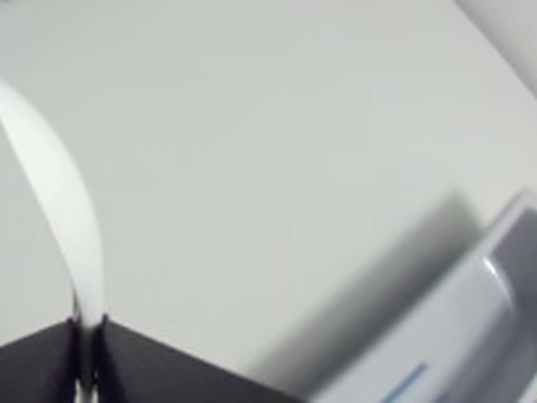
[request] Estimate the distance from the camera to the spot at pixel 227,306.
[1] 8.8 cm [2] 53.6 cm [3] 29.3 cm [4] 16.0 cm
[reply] [3]
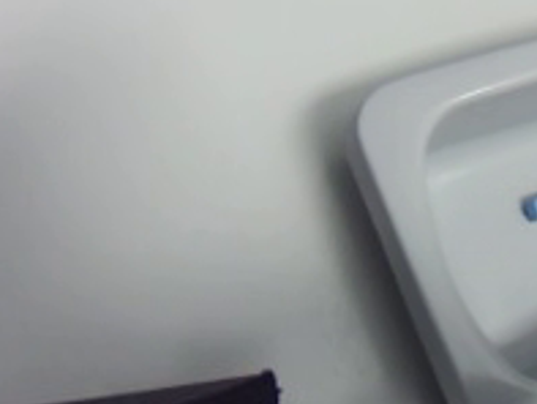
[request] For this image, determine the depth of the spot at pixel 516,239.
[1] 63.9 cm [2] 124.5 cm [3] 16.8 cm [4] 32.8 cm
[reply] [3]
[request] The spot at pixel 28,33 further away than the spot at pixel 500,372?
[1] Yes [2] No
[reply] [1]
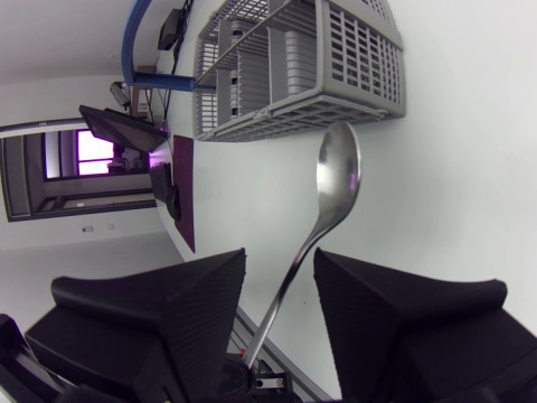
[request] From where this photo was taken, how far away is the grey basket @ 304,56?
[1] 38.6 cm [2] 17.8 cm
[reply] [2]
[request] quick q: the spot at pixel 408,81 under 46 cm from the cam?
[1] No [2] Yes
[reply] [2]
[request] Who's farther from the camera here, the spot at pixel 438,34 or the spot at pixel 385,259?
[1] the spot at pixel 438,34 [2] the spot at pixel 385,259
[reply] [2]
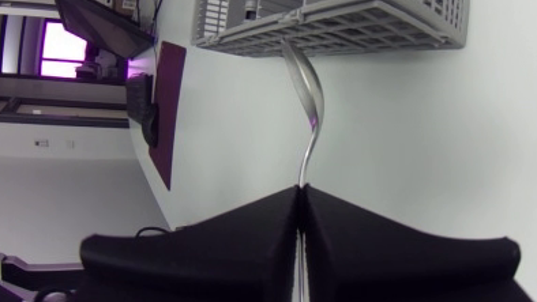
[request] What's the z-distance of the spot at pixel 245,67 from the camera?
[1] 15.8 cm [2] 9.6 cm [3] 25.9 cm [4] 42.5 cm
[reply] [4]
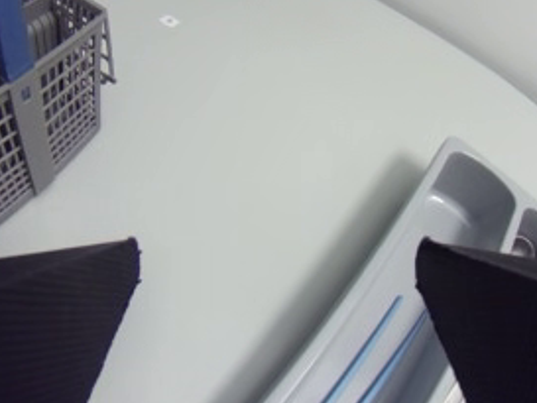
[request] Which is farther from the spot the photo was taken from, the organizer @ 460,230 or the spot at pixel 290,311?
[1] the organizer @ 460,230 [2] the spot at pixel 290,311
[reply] [1]
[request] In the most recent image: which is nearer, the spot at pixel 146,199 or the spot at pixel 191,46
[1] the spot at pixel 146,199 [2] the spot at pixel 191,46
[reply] [1]
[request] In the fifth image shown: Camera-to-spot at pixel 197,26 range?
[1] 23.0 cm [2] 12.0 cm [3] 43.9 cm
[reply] [3]
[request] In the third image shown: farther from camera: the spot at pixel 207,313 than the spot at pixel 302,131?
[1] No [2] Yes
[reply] [1]
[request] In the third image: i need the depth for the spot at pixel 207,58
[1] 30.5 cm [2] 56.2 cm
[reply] [1]
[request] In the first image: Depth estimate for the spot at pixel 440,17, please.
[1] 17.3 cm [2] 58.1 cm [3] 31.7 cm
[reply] [2]
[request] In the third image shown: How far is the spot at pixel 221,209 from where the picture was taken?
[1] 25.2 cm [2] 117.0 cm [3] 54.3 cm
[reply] [3]
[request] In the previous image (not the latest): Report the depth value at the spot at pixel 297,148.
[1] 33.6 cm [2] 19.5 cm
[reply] [1]
